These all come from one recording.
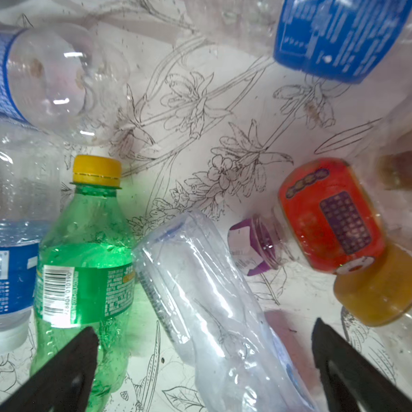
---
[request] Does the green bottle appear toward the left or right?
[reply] left
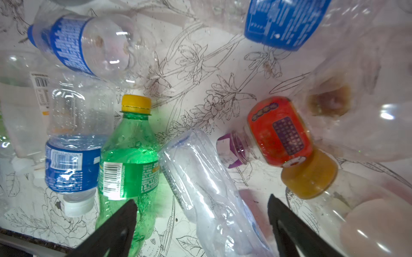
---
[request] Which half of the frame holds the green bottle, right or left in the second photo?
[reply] left
